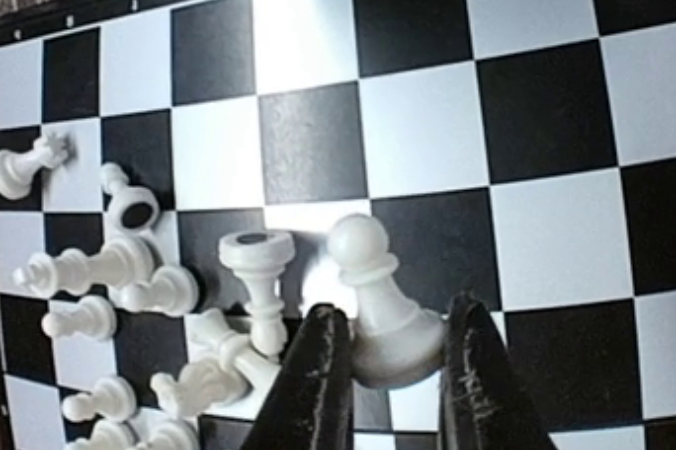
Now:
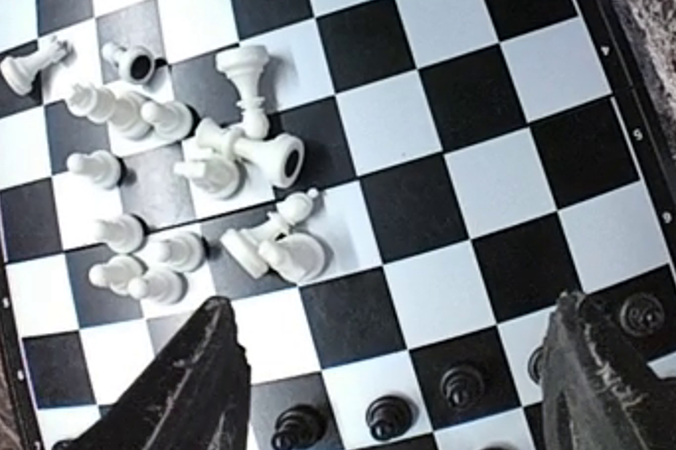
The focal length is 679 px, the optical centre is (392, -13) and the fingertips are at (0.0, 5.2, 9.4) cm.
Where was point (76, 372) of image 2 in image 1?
out of view
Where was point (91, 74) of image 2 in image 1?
[92, 191]
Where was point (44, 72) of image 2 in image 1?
[45, 170]
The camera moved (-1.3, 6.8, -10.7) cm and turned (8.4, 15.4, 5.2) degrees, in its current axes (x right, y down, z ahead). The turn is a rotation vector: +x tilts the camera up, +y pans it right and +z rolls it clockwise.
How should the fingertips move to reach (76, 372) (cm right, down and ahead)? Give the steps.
Match in image 1: out of view, so can't triangulate
Depth ≈ 21.8 cm
Right of the camera ≈ -12.5 cm
Down from the camera ≈ 15.2 cm
From the fingertips = (right, down, depth) − fingertips = (-12.5, 15.2, 21.8) − (0.0, 5.2, 9.4) = (-12.5, 10.0, 12.4) cm
Between the fingers? no
